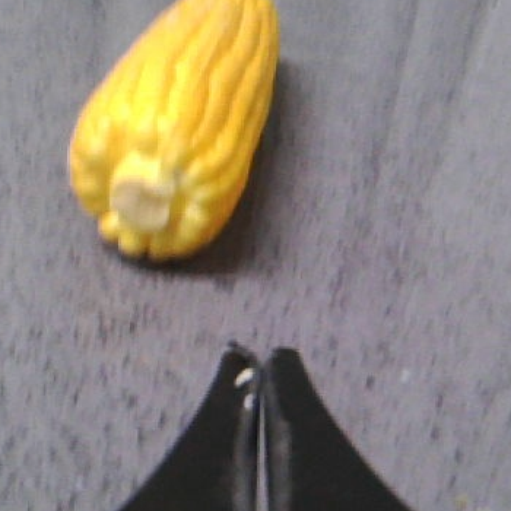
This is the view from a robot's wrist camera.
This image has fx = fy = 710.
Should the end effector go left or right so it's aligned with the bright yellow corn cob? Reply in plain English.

Left, no doubt.

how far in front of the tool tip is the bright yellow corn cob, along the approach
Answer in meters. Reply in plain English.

0.083m in the pointing direction.

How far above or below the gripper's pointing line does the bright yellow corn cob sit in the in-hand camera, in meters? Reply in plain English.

0.023m up.

